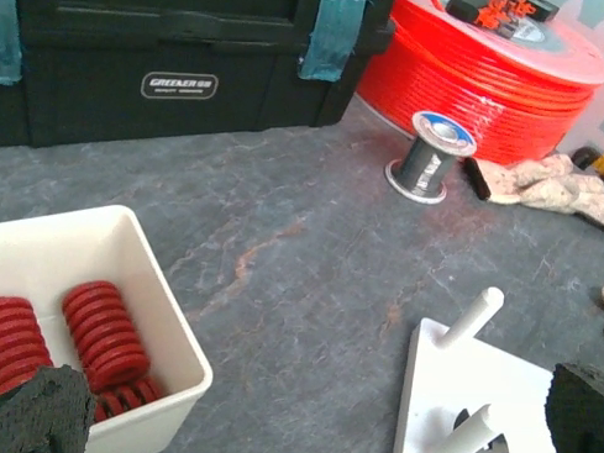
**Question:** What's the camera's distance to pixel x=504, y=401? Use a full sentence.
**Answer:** In camera coordinates, pixel x=504, y=401 has a depth of 298 mm.

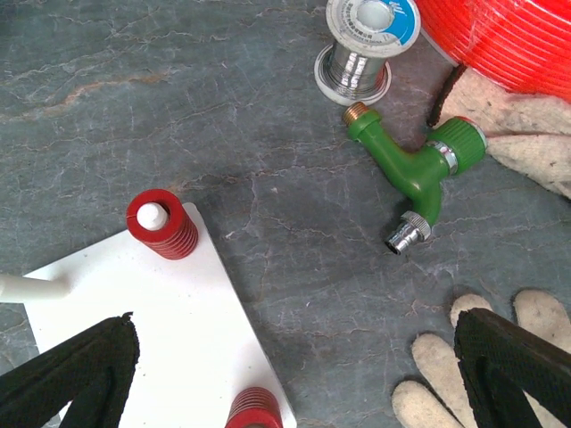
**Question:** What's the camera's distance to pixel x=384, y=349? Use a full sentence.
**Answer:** In camera coordinates, pixel x=384, y=349 has a depth of 233 mm.

